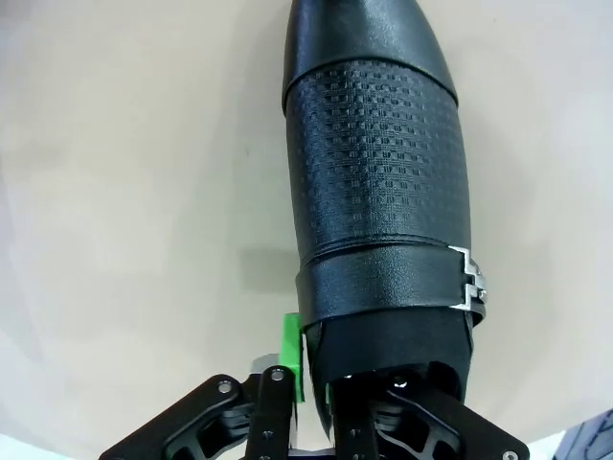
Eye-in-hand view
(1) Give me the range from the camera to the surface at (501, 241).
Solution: 19.1 centimetres
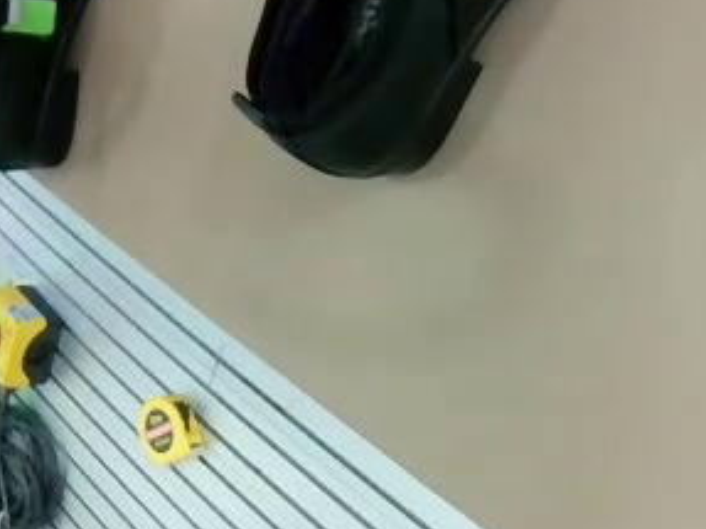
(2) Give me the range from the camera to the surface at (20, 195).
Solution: 93.4 centimetres
